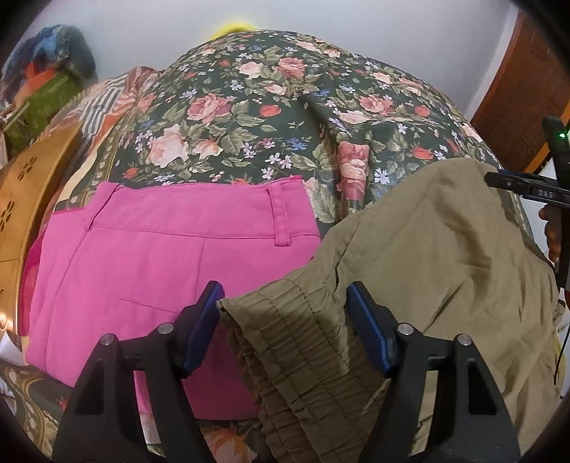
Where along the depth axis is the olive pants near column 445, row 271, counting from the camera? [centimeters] 11.3 centimeters
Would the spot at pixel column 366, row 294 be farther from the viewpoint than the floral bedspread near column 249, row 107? no
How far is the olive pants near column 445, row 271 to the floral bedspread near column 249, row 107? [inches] 10.5 inches
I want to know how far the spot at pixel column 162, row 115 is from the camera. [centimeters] 23.4 centimeters
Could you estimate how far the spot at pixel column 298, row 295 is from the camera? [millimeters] 101 millimeters
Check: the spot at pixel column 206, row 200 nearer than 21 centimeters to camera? yes
